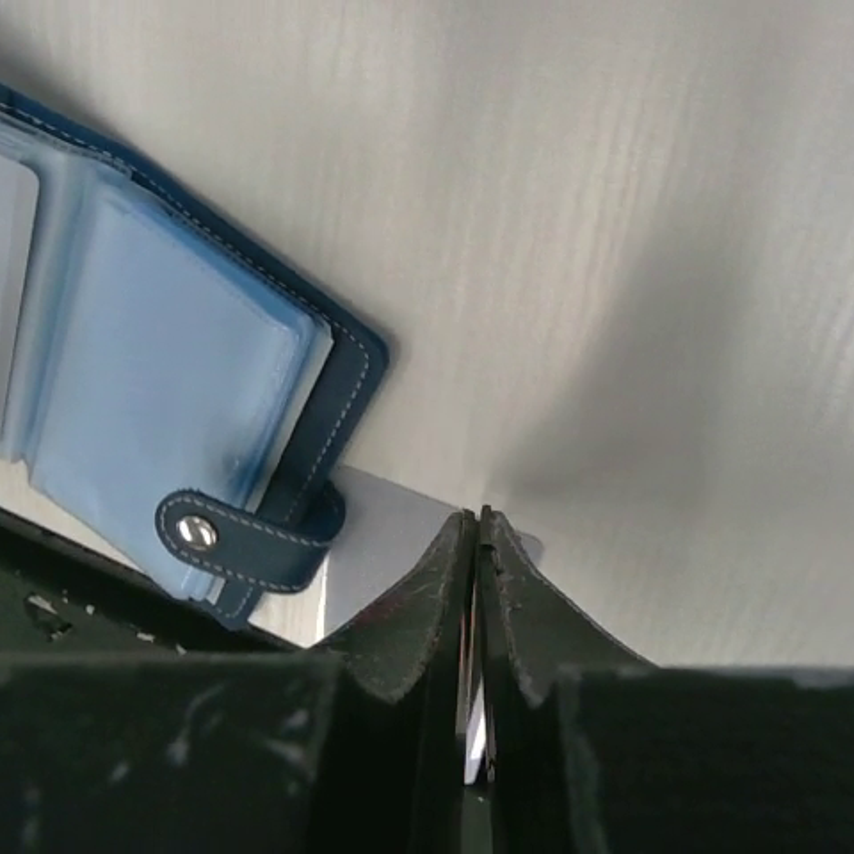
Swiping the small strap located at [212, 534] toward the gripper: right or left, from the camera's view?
right

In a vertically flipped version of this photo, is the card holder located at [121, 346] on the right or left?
left

